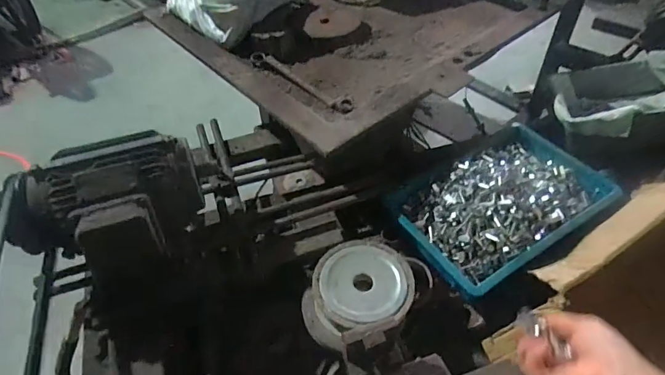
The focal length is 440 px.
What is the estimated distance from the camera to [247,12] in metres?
1.01

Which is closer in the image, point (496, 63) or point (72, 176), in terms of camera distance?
point (72, 176)

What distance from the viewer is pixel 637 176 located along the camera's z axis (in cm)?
98.0

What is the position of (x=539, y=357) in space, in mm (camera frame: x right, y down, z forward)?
(198, 163, 421)

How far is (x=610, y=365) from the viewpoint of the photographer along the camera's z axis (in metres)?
0.37

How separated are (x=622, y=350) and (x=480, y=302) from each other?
20.08 inches

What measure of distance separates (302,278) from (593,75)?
90.8 cm

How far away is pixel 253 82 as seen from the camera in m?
0.88

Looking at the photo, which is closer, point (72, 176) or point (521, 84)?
point (72, 176)

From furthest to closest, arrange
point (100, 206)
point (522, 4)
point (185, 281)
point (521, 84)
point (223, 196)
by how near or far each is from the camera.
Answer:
1. point (521, 84)
2. point (522, 4)
3. point (223, 196)
4. point (185, 281)
5. point (100, 206)

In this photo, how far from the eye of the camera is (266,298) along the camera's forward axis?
815 mm

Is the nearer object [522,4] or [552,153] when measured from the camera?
[552,153]

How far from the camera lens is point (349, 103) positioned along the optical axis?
86.3 centimetres

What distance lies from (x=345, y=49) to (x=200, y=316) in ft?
2.18

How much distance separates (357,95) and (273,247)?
349mm

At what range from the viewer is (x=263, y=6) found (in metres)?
1.02

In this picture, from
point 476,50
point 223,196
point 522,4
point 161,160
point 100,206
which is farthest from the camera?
point 522,4

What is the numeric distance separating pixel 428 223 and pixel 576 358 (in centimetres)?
41.5

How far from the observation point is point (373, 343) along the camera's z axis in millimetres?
491

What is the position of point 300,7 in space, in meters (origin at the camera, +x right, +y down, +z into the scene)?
(-0.078, -0.443, 1.079)

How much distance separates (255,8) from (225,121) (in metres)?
1.86

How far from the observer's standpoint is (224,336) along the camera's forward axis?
756 mm

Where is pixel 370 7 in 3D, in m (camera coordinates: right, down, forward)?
(0.102, -0.483, 1.176)
